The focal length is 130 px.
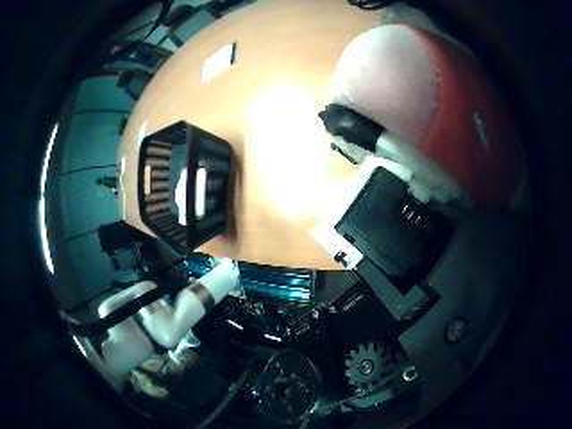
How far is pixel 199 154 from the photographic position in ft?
0.704

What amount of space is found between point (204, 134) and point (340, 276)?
1244 millimetres

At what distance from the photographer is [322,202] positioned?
26.7cm

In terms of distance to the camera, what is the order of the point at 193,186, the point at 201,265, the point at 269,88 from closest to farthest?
the point at 193,186 < the point at 269,88 < the point at 201,265

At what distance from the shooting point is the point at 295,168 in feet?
0.892

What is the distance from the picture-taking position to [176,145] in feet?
1.280

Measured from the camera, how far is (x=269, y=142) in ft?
0.916

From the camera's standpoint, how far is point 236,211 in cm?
34.1

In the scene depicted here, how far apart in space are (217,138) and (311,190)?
0.240m

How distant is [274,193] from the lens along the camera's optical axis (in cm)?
29.7

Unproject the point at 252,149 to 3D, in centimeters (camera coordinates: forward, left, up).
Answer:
(29.5, 7.2, 14.5)

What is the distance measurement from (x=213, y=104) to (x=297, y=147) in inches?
12.40

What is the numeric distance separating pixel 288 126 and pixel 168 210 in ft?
1.822

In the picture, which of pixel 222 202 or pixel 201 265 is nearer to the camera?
pixel 222 202

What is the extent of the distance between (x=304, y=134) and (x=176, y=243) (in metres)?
0.408

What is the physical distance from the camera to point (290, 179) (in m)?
0.280

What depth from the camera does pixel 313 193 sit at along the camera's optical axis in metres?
0.269

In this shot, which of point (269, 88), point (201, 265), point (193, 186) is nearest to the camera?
point (193, 186)

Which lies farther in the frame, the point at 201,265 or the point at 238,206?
the point at 201,265

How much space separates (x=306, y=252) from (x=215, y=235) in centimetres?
23.7

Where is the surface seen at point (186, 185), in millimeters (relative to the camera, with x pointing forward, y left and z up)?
(203, 171, 45)

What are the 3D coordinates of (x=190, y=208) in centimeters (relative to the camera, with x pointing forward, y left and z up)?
(22.2, 17.6, 0.4)

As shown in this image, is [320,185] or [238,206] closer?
[320,185]
